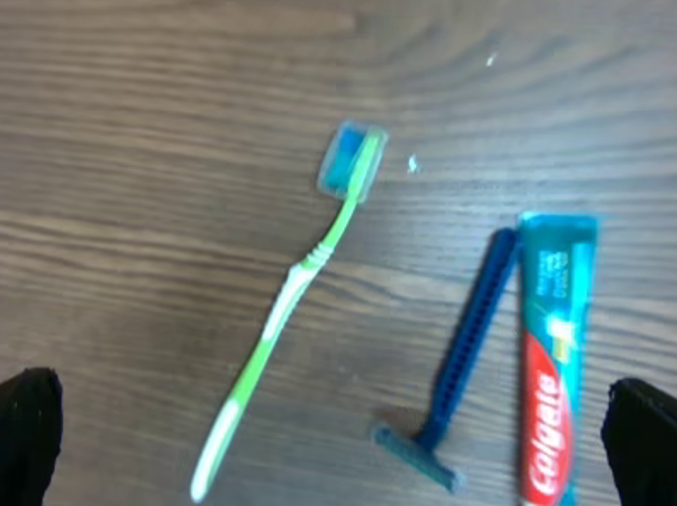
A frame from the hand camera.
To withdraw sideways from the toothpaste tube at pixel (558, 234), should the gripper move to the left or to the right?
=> left
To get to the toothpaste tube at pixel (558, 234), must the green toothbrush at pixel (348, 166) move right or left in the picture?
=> right
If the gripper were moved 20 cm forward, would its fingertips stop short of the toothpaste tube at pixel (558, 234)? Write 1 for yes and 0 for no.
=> 0
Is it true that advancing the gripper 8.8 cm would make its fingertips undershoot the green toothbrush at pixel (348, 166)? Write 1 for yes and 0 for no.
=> 1
